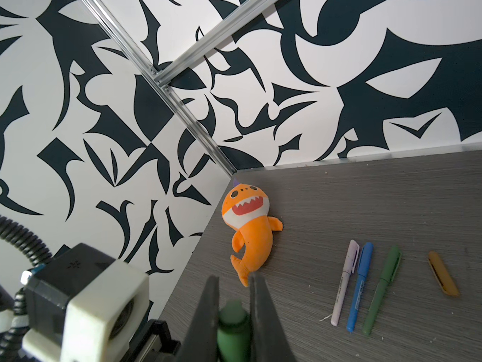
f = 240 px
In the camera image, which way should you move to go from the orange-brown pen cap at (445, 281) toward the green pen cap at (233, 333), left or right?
left
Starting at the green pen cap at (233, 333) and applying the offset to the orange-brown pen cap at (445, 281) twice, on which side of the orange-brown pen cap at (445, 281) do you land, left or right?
right
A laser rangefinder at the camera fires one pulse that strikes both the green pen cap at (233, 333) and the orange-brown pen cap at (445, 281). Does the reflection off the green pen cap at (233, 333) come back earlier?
yes
